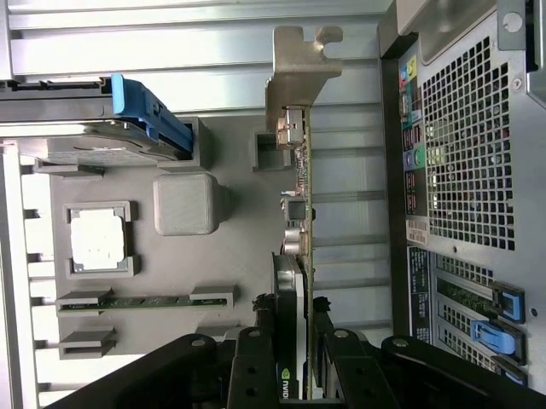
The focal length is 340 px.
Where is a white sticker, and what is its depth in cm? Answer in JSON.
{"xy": [415, 227], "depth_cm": 27.2}
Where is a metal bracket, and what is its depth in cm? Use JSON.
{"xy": [302, 70], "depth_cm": 11.2}
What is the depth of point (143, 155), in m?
0.22
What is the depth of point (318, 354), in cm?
11.5
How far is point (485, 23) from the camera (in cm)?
17.3
